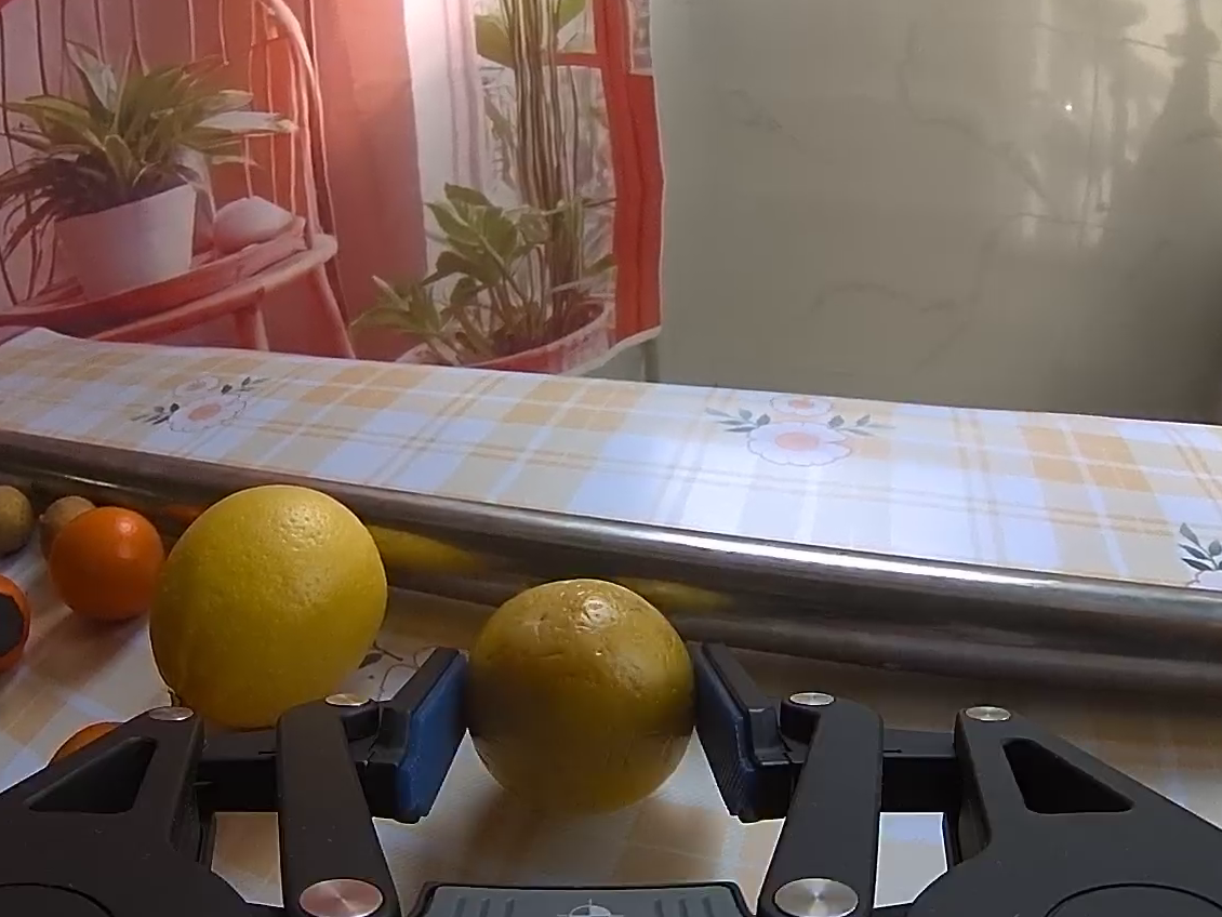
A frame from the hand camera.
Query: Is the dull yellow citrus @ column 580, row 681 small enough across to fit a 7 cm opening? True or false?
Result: True
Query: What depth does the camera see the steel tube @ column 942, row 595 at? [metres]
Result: 0.173 m
